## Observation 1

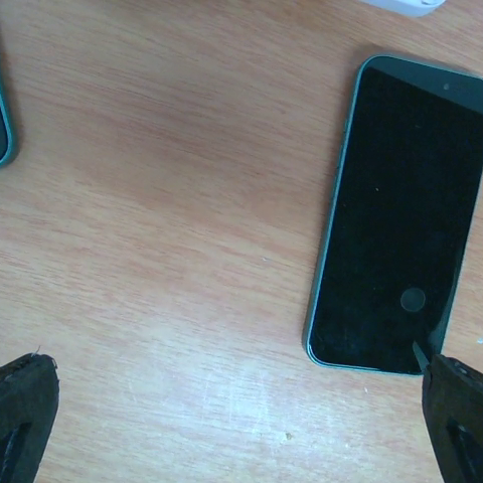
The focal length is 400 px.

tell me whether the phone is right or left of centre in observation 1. Right
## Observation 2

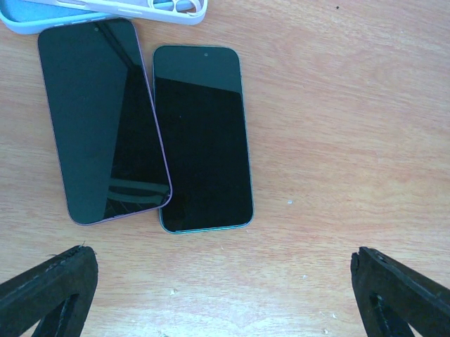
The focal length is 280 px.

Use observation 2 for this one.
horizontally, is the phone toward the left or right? Left
